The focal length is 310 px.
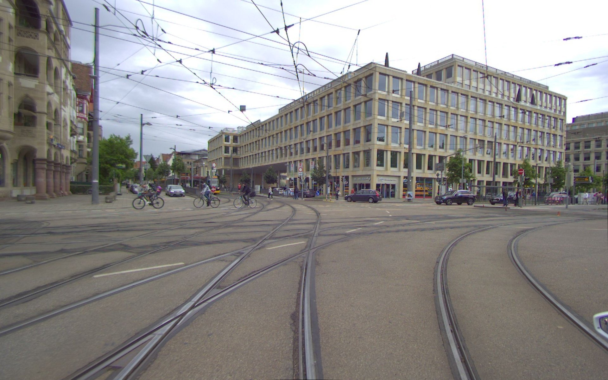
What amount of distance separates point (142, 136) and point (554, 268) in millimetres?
37450

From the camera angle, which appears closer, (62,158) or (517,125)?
(62,158)

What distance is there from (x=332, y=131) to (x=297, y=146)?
13950 millimetres

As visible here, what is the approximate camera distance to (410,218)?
50.8ft

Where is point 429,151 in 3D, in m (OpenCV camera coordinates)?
(20.92, -6.59, 52.78)

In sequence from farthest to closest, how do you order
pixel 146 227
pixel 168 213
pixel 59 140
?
pixel 59 140, pixel 168 213, pixel 146 227

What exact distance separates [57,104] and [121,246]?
96.0 feet

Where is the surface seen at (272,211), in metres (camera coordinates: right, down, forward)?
(-1.96, 1.05, 17.95)

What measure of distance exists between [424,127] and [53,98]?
1913 inches

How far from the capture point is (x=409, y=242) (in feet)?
29.3

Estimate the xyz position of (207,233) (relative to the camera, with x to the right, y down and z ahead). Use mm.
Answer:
(-3081, 1229, 9705)

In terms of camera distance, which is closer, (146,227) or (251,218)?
(146,227)

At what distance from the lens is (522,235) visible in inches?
422

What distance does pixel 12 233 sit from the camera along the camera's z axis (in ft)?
29.7

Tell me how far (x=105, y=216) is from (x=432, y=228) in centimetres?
1410

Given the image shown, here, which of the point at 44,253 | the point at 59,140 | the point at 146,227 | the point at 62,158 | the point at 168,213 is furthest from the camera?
the point at 62,158

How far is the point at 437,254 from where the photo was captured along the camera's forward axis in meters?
7.24

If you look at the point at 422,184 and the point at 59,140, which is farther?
the point at 422,184

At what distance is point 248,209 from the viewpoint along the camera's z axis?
19350mm

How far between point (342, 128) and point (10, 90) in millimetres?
42038

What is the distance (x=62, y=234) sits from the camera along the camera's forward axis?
29.3ft

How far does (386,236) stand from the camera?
984cm

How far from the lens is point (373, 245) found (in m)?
8.19
